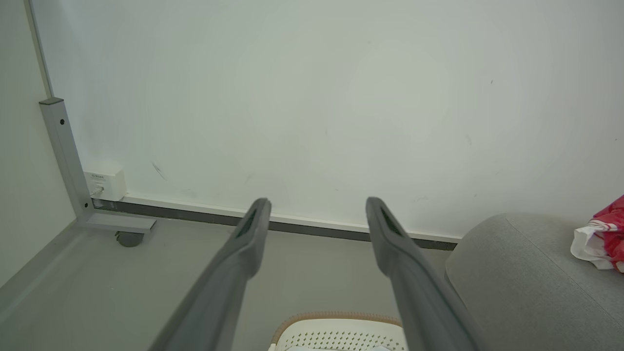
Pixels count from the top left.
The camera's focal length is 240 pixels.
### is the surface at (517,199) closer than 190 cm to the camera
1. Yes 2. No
1

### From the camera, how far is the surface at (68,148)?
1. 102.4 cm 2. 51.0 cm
2

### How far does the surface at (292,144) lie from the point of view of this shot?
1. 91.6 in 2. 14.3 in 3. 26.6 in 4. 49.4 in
3

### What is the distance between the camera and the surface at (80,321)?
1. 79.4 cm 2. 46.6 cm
2

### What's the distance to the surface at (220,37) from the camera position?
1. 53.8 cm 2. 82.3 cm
1

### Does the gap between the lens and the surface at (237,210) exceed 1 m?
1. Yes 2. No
2

